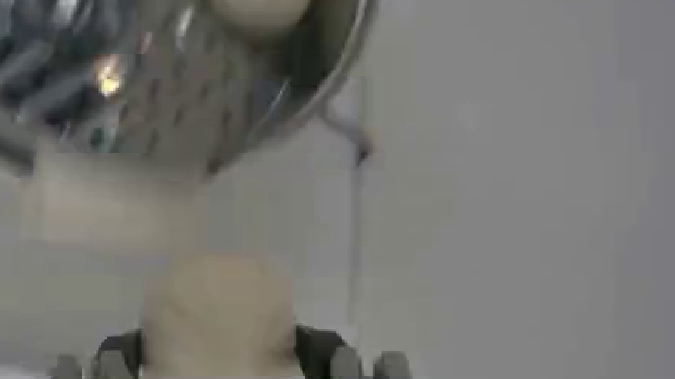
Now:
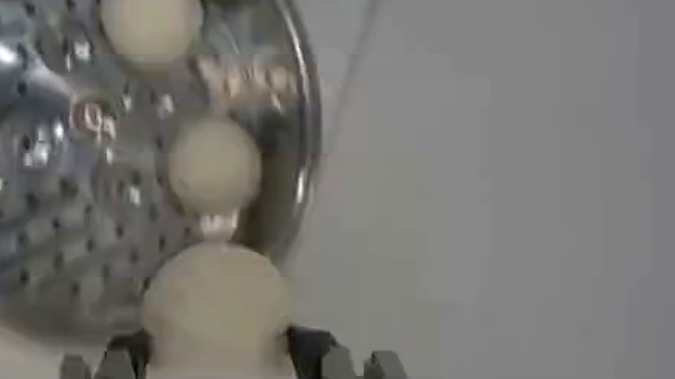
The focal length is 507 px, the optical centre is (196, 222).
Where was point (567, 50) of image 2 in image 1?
out of view
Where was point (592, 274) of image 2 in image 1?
out of view
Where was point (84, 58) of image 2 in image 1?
out of view
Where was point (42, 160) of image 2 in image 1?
[73, 12]
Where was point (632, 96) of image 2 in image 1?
out of view
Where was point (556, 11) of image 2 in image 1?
out of view
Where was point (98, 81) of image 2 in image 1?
out of view
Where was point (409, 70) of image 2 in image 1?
out of view
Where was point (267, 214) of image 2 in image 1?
out of view
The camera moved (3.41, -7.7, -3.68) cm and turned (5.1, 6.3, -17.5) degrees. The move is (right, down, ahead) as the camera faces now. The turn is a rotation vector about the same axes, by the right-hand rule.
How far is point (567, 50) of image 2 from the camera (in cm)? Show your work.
Same point in image 1: out of view, so can't triangulate
Estimated depth ≈ 59.4 cm
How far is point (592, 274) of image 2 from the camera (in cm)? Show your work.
Same point in image 1: out of view, so can't triangulate
Estimated depth ≈ 66.6 cm
